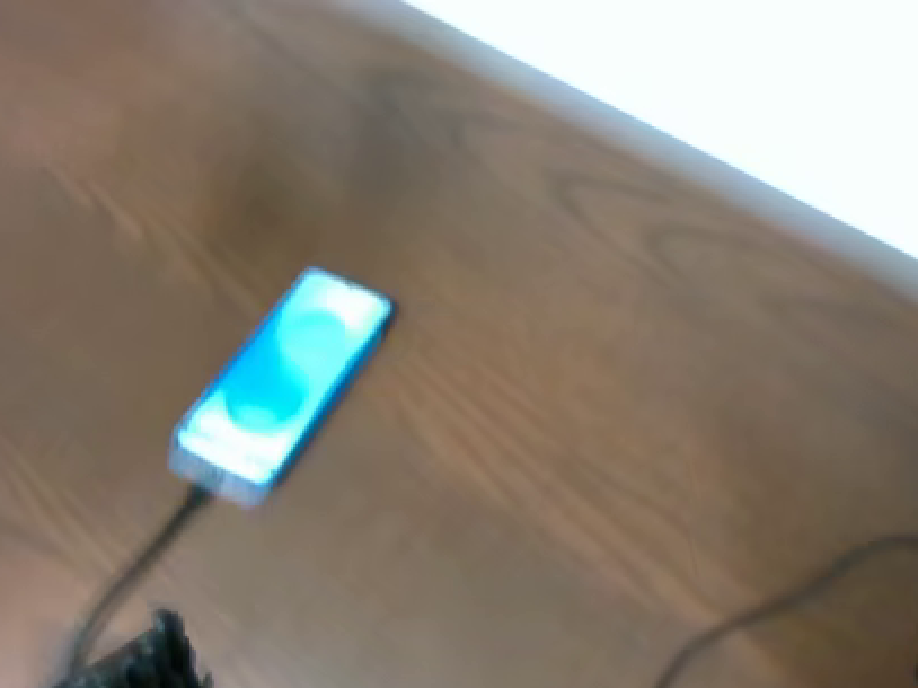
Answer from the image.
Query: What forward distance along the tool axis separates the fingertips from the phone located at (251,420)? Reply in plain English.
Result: Counting only the direction the gripper points, the phone located at (251,420) is ahead of the jaw tips by 35.3 centimeters.
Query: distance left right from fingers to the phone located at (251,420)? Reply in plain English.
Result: Compared with the fingertips, the phone located at (251,420) sits off to the side by 18.8 centimeters to the left.
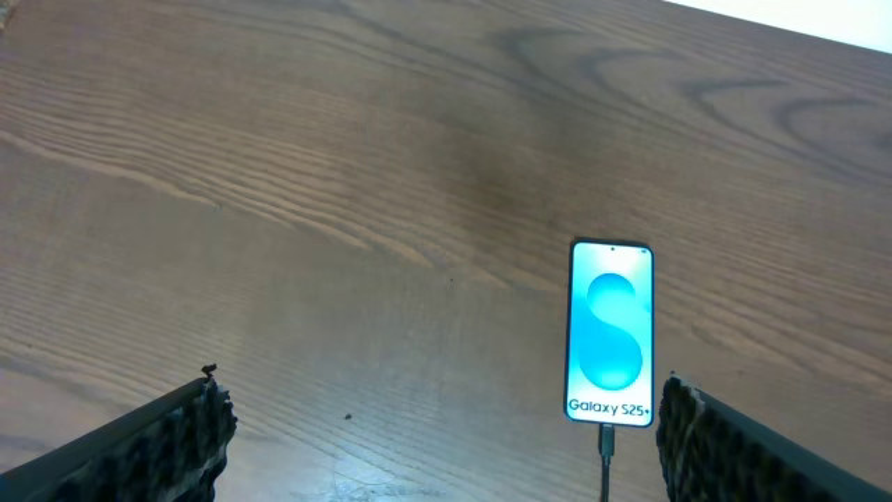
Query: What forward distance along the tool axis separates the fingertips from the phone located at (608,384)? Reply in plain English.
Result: Counting only the direction the gripper points, the phone located at (608,384) is ahead of the jaw tips by 22.8 centimeters.
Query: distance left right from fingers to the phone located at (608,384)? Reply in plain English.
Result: Compared with the fingertips, the phone located at (608,384) sits off to the side by 13.7 centimeters to the right.
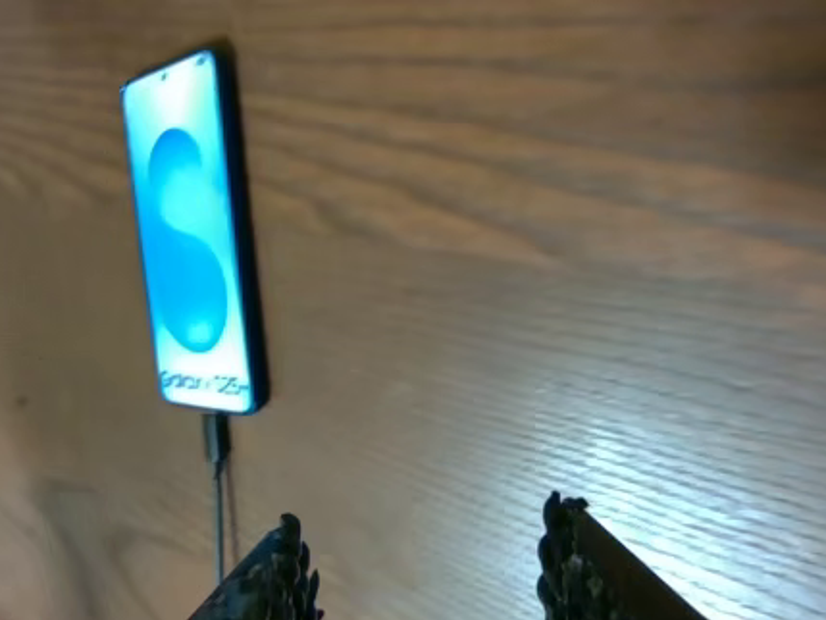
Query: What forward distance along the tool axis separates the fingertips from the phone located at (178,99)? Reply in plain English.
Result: Counting only the direction the gripper points, the phone located at (178,99) is ahead of the jaw tips by 21.8 centimeters.
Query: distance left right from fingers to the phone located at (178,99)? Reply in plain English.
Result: Compared with the fingertips, the phone located at (178,99) sits off to the side by 10.1 centimeters to the left.
